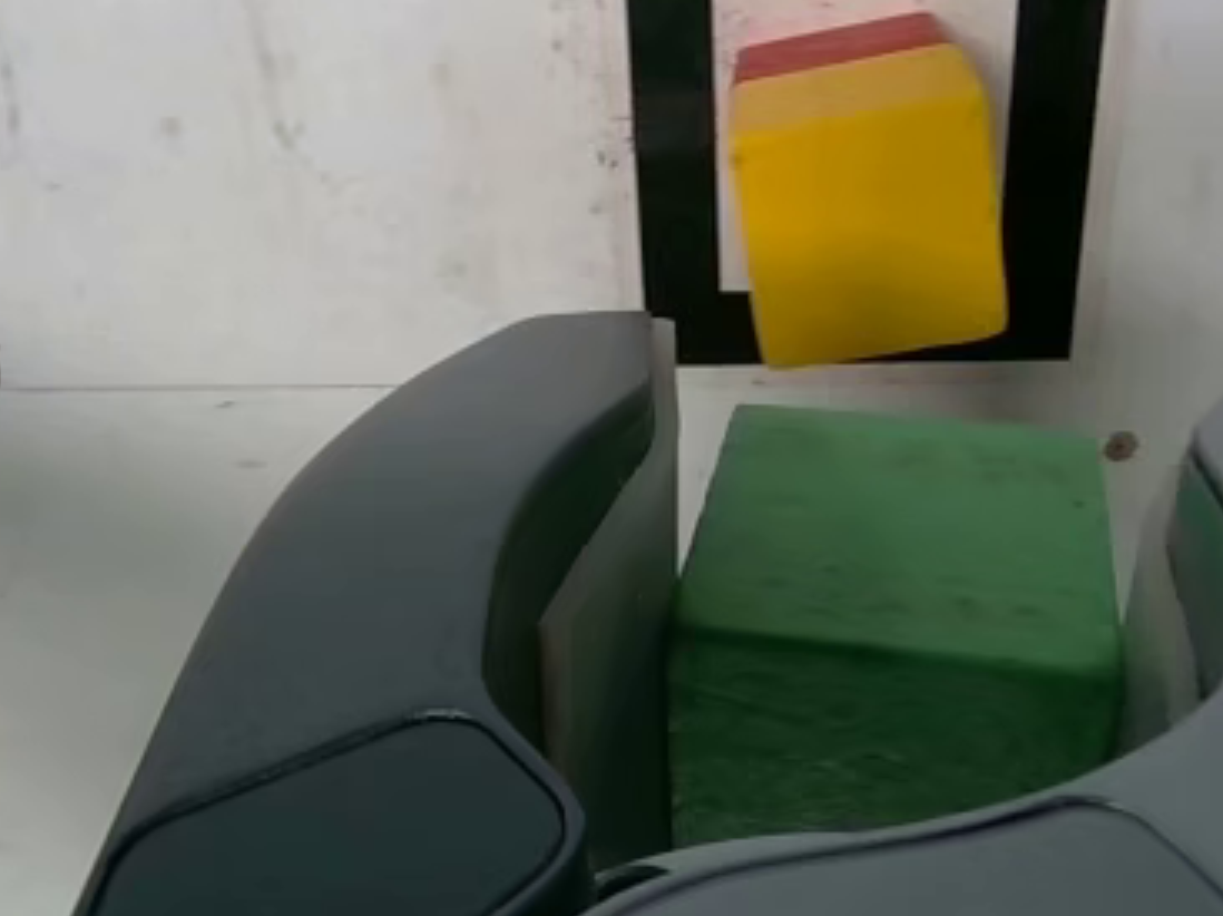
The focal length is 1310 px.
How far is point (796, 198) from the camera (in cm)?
22.8
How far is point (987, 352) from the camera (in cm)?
29.8
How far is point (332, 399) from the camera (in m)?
0.319
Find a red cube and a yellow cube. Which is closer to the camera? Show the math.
Red cube: at (837, 41), depth: about 25.5 cm
Yellow cube: at (873, 208), depth: about 22.7 cm
Compare the depths: 22.7 < 25.5
Closer: yellow cube
